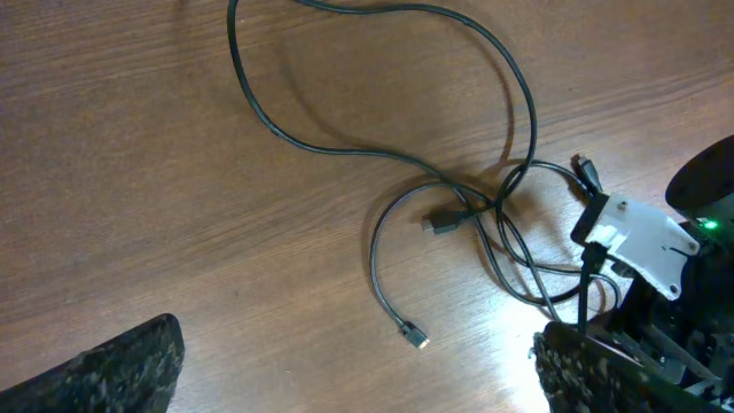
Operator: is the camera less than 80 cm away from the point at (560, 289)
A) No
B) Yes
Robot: B
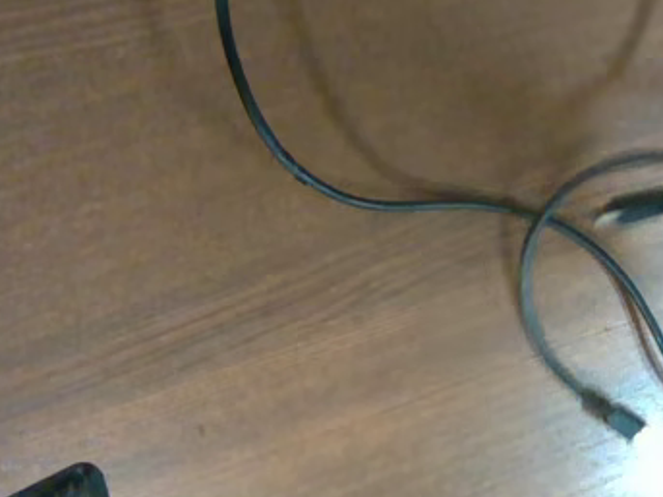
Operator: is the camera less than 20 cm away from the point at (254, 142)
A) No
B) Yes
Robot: A
